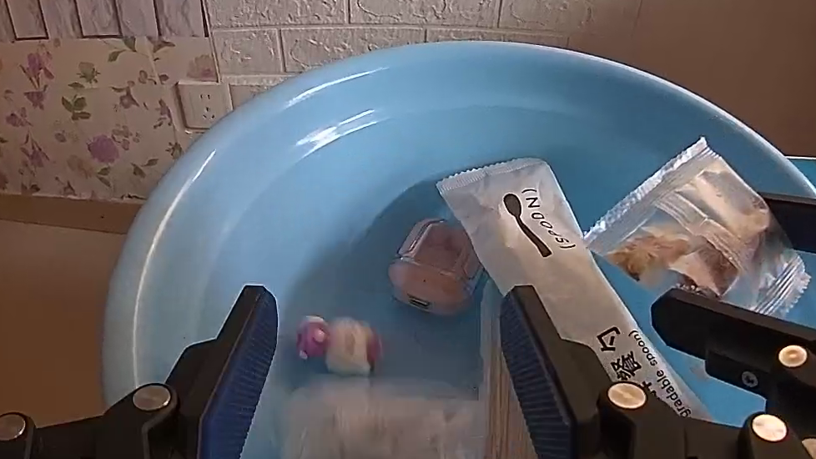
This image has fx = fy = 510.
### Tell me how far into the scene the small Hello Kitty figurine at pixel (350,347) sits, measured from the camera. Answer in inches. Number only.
8

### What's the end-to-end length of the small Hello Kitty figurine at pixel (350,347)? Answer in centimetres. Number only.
3

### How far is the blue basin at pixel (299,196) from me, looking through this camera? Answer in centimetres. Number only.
21

